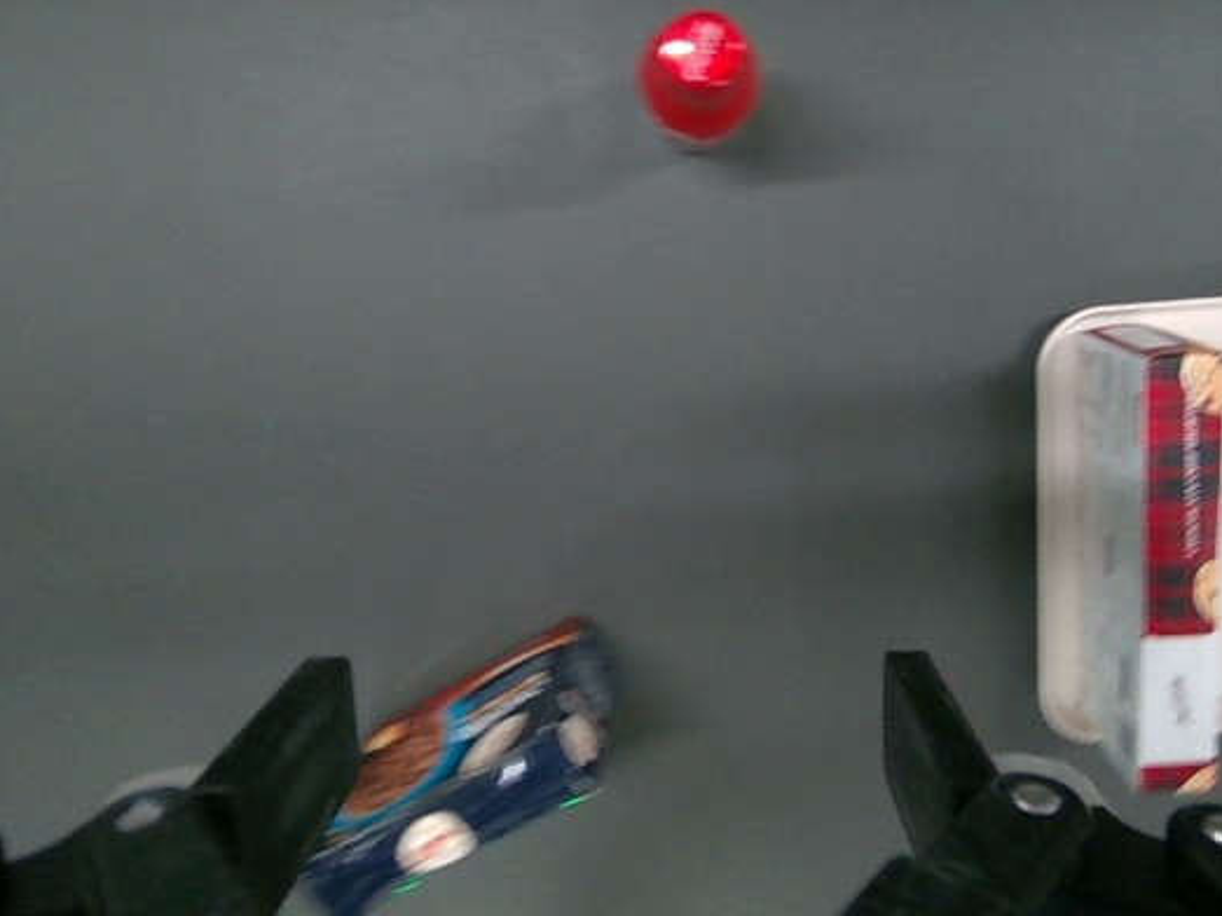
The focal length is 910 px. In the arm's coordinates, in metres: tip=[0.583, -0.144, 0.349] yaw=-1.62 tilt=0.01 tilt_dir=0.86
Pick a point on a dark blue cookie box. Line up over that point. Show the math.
Dark blue cookie box: pixel (474, 764)
Going straight down, the gripper lands at: (657, 358)
Offset right in the picture ~ -0.098 m
Offset up in the picture ~ -0.202 m
Picture right, in the arm's axes = (cos(yaw), sin(yaw)) = (cos(-1.62), sin(-1.62)) = (-0.049, -0.999)
Picture up, in the arm's axes = (-sin(yaw), cos(yaw)) = (0.999, -0.049)
Move = offset right * picture right + offset up * picture up = -0.098 * (-0.049, -0.999) + (-0.202) * (0.999, -0.049) = (-0.197, 0.108) m
Goal = tip + move = (0.583, -0.144) + (-0.197, 0.108) = (0.386, -0.036) m
Length of the move = sqrt((-0.197)**2 + 0.108**2) = 0.225 m
Lined up to begin with (within 0.02 m)? 0.225 >= 0.02, so no
